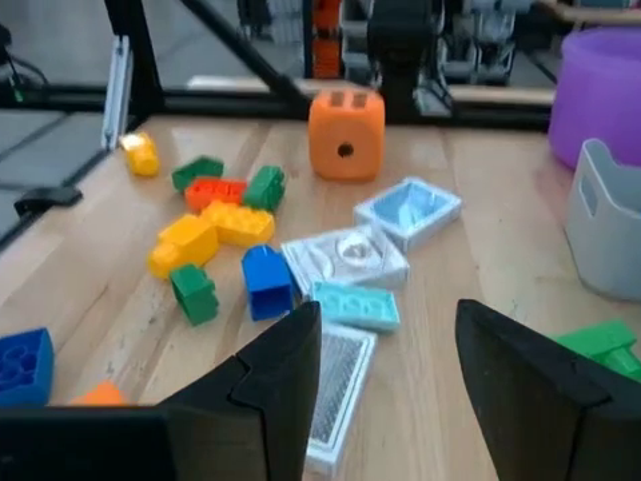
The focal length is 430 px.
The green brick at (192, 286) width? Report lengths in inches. 1.1 inches wide.
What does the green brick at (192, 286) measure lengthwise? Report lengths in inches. About 1.7 inches.
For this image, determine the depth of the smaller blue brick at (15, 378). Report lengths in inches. I'd say 10.1 inches.
